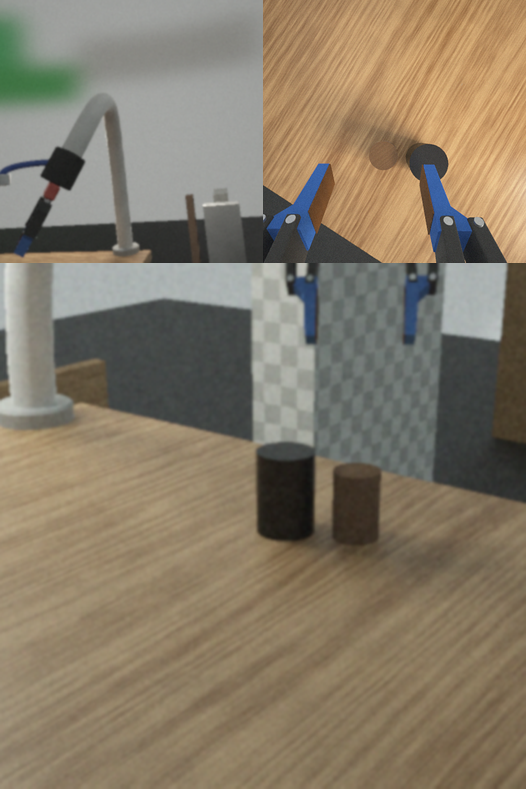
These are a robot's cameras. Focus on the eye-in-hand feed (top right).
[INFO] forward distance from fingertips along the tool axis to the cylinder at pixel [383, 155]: 8.9 cm.
